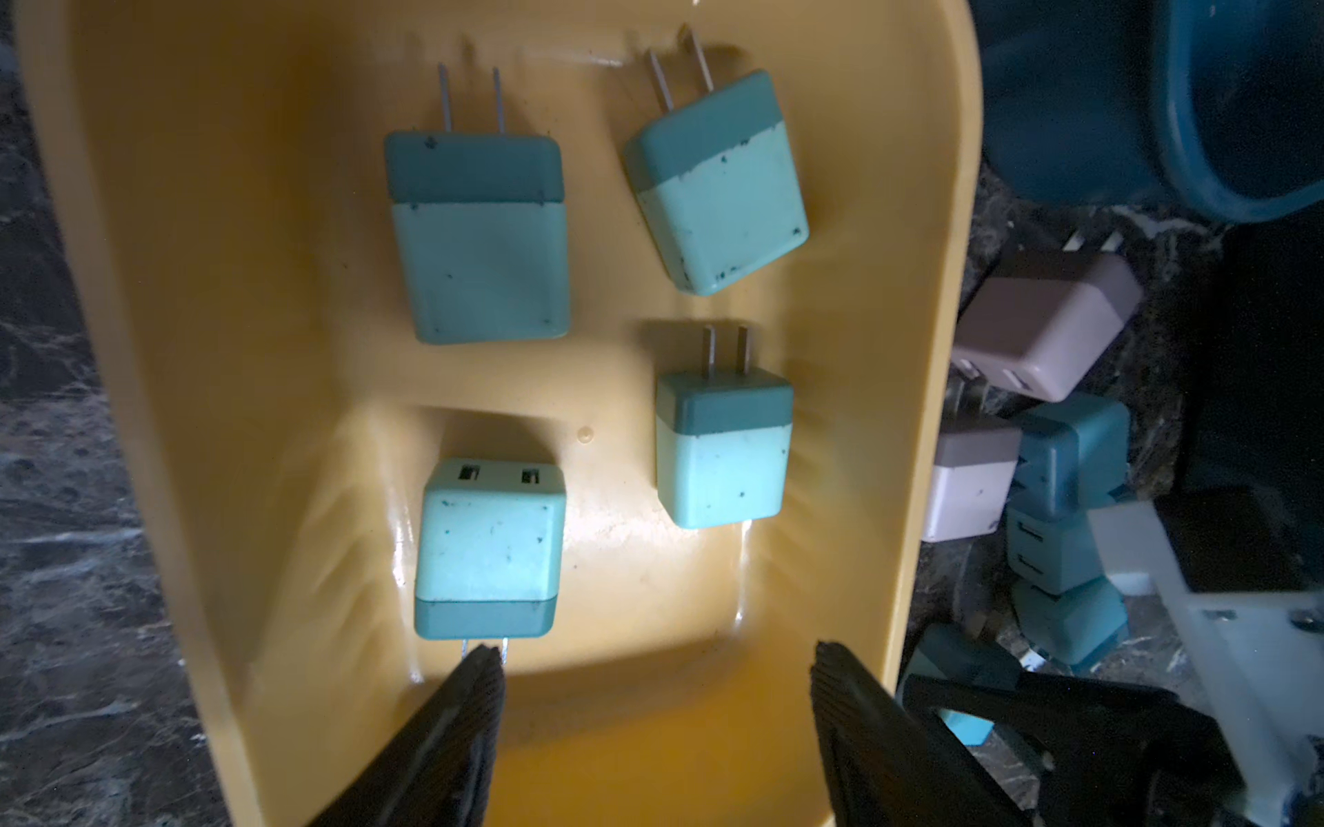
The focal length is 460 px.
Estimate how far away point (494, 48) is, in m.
0.126
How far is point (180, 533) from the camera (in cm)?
8.1
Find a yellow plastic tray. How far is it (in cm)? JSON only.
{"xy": [218, 116], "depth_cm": 9.2}
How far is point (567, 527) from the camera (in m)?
0.167
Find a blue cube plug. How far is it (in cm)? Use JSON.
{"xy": [494, 506], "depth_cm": 13.1}
